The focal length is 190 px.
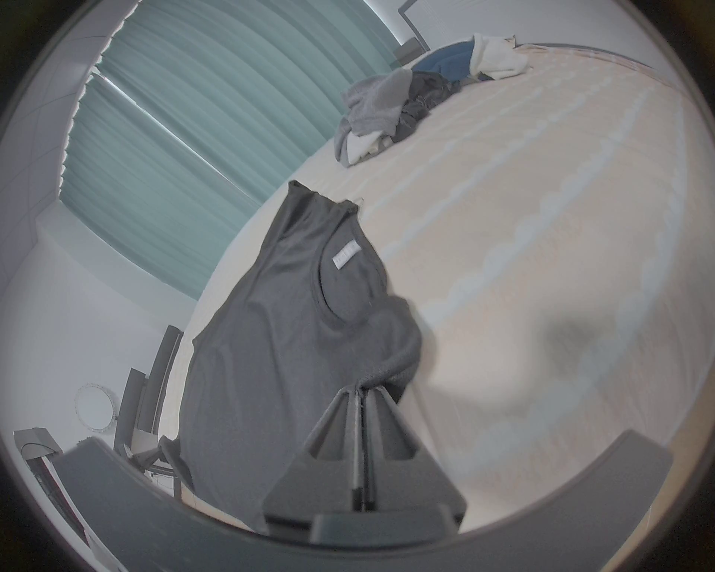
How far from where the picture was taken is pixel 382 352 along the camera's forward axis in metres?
0.111

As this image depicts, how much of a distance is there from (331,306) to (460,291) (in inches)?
4.34

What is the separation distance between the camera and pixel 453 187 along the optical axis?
0.514ft

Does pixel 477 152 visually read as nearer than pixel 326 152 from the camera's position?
Yes

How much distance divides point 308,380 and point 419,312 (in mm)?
100

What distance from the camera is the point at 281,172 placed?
1334 millimetres

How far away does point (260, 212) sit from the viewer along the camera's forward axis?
99.6 centimetres

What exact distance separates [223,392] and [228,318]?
17.1cm

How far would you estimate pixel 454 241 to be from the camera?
131 mm

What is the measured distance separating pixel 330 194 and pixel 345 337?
299mm

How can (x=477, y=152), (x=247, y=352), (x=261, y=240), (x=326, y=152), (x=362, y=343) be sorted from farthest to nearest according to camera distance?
1. (x=326, y=152)
2. (x=261, y=240)
3. (x=247, y=352)
4. (x=477, y=152)
5. (x=362, y=343)

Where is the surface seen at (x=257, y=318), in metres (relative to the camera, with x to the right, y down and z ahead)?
(-0.145, 0.049, 0.261)

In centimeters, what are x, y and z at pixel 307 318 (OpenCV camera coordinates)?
(-4.9, 3.3, 18.8)

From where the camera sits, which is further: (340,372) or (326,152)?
(326,152)

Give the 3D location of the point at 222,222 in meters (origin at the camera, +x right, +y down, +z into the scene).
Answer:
(-1.241, -0.582, 1.510)

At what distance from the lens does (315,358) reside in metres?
0.148

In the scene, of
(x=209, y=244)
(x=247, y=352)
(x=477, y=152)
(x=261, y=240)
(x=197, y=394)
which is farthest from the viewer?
(x=209, y=244)

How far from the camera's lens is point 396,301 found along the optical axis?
0.127 meters

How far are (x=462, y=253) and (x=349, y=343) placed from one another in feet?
0.331

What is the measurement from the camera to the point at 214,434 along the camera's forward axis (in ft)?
0.613

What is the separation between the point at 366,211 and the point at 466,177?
0.121 meters

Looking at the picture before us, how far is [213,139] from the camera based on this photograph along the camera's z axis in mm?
1020

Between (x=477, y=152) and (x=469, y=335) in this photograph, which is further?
(x=477, y=152)
